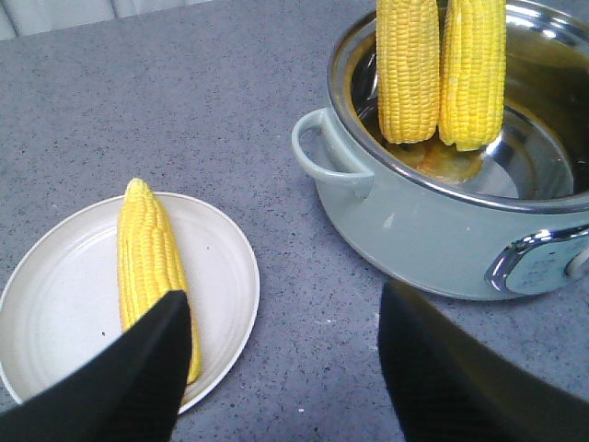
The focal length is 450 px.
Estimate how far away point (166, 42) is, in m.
0.60
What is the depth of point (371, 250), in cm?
35.2
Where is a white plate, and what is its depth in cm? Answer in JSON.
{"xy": [60, 296], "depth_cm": 37.3}
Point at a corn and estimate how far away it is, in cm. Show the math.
Location: (150, 264)
Edge pixels: (118, 254), (177, 251)
Size in the image = √((177 − 118)² + (254 − 251)²) = 59 px
Real size ≈ 4.4 cm
Depth = focal length × real size / size in the image = 450 × 4.4 / 59 = 33.6 cm
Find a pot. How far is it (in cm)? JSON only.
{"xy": [488, 226], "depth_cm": 28.0}
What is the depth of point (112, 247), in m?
0.40
